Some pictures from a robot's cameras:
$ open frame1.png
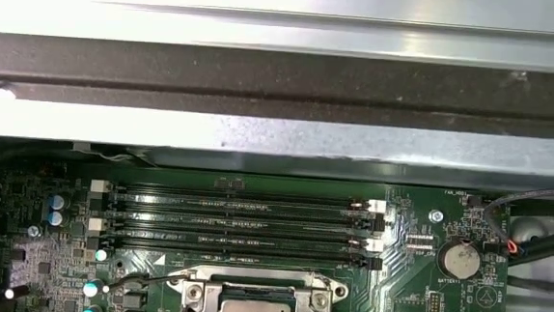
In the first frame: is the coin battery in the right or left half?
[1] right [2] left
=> [1]
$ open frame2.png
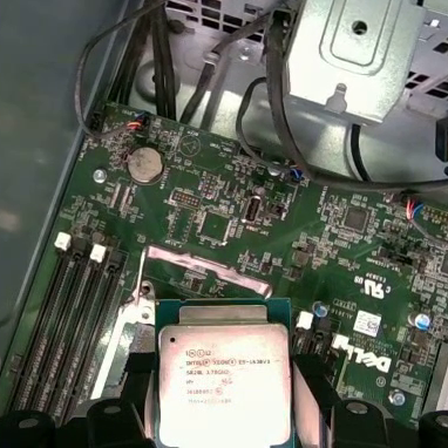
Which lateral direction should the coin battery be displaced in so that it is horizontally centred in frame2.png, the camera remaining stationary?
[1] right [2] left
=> [1]
